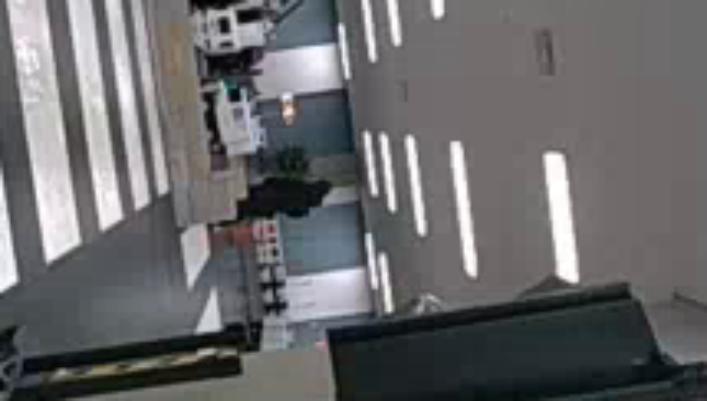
**Question:** I need to know: is the spot at pixel (x=462, y=327) nearer the camera than the spot at pixel (x=54, y=208) is?
**Answer:** Yep.

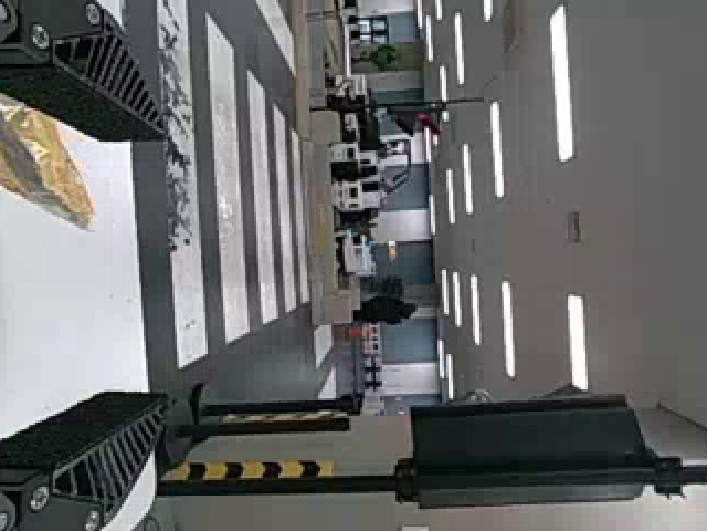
**Question:** I need to know: is the spot at pixel (x=312, y=421) nearer the camera than the spot at pixel (x=624, y=43) is?
**Answer:** Yep.

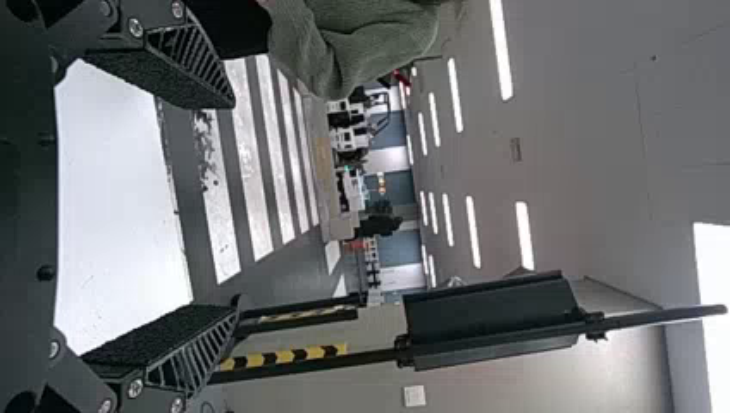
**Question:** I need to know: is the spot at pixel (x=463, y=112) nearer the camera than the spot at pixel (x=606, y=379) is?
**Answer:** Nope.

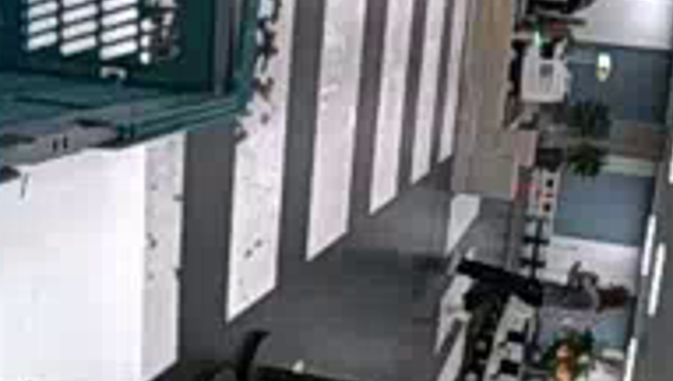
**Question:** I need to know: is the spot at pixel (x=378, y=139) nearer the camera than the spot at pixel (x=431, y=5) is?
**Answer:** Yep.

